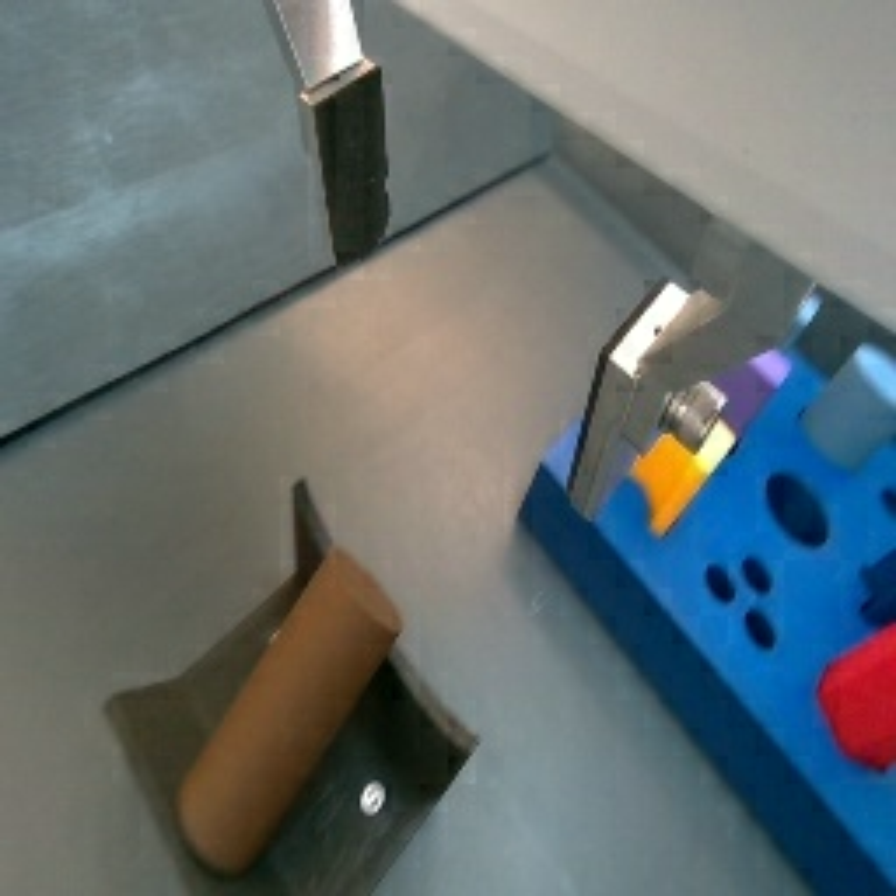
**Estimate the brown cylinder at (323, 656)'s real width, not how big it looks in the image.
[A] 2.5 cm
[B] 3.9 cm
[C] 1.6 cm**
[B]

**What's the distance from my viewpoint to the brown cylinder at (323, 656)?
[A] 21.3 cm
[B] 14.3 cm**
[A]

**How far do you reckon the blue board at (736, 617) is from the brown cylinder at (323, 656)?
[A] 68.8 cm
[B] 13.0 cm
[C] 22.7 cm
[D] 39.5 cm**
[C]

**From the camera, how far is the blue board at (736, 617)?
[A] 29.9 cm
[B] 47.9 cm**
[A]

